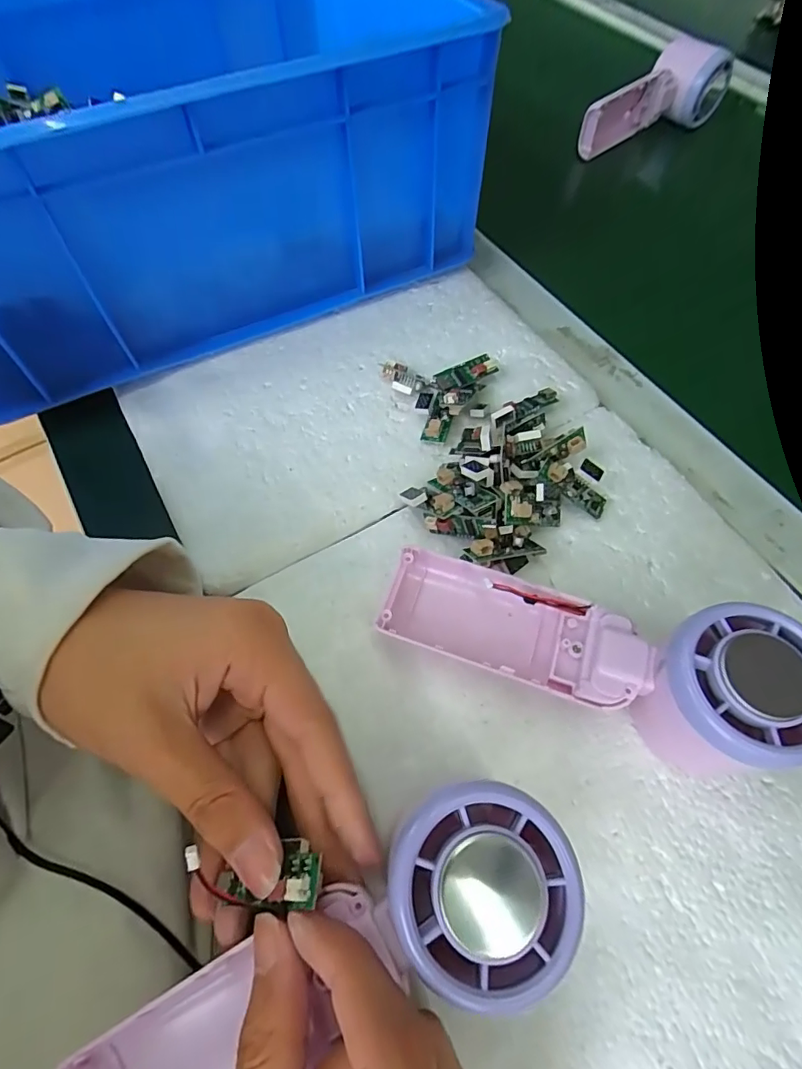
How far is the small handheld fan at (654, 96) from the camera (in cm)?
45.9
